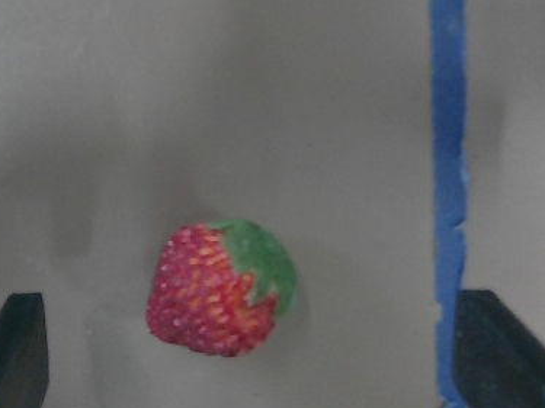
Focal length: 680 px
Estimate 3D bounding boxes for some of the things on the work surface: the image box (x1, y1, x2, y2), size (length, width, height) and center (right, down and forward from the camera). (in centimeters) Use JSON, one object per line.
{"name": "red strawberry", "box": [147, 219, 296, 357], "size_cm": [3.4, 2.7, 2.6], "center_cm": [-1.3, 1.7, 16.6]}

